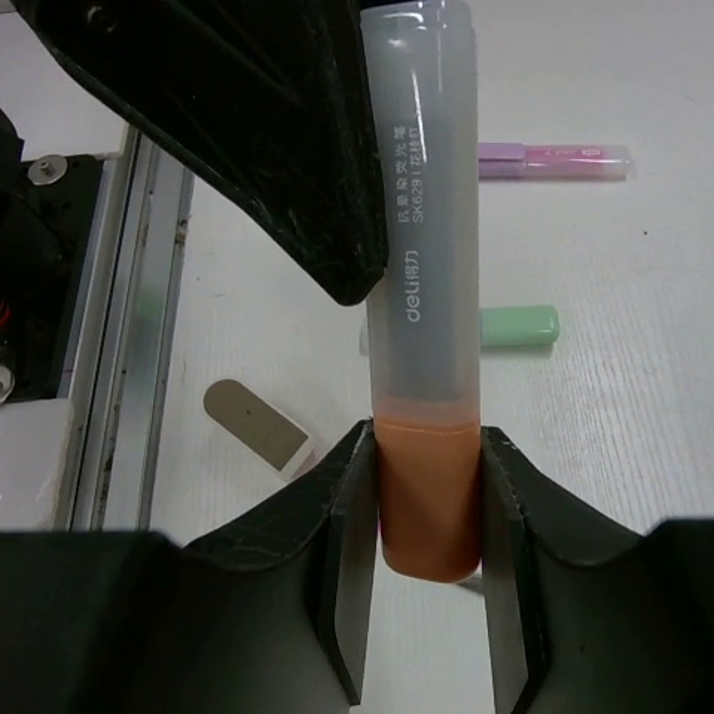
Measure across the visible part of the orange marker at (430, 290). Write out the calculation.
Physical size ≈ 2.0 cm
Edge pixels: (373, 292), (476, 290)
Size in the image = √((476 - 373)² + (292 - 290)²) = 103 px
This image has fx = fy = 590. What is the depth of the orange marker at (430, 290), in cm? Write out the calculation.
Depth = focal length × physical size / size in the image = 590 × 2.0 / 103 = 11.5 cm
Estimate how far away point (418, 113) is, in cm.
10.5
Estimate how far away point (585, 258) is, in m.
0.383
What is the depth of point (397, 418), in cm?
12.3
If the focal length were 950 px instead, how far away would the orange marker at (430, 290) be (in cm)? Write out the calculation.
Depth = focal length × physical size / size in the image = 950 × 2.0 / 103 = 18.4 cm
